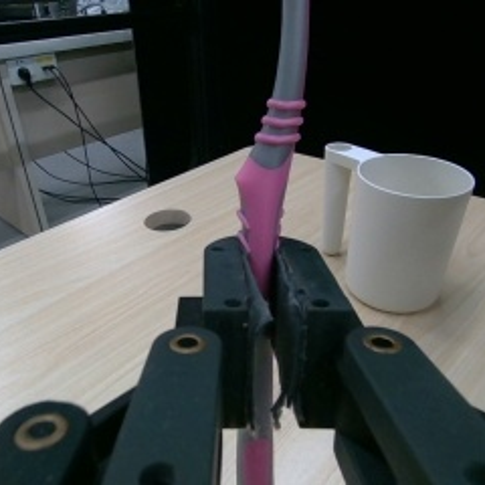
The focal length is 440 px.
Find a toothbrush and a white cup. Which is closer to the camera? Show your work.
Toothbrush: pixel (261, 176), depth ≈ 9.3 cm
White cup: pixel (393, 243), depth ≈ 29.2 cm
Comparison: 9.3 < 29.2
Answer: toothbrush
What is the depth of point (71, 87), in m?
1.564
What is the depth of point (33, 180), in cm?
159.6
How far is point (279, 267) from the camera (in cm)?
9.4
